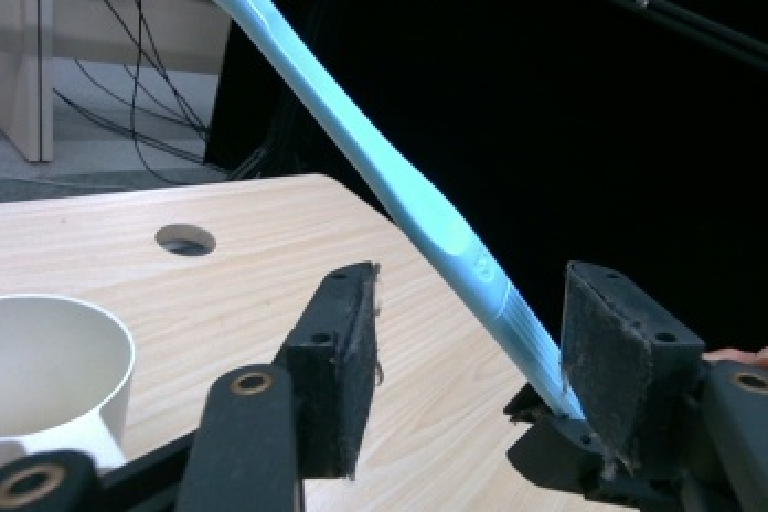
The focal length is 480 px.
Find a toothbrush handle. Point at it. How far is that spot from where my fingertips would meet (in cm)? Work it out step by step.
Where the fingertips would meet: at (473, 296), depth ≈ 11.4 cm
Toothbrush handle: at (451, 237), depth ≈ 9.3 cm
Forward = object depth − fingertip depth = 9.3 − 11.4 = -2.1 cm
Right of the fingertips ≈ -0.6 cm
Down from the fingertips ≈ -1.3 cm
Straight-line distance = √(forward² + right² + down²) = √((-2.1)² + (-0.6)² + (-1.3)²) = 2.5 cm
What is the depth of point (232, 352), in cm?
34.9
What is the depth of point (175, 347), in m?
0.33
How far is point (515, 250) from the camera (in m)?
1.07
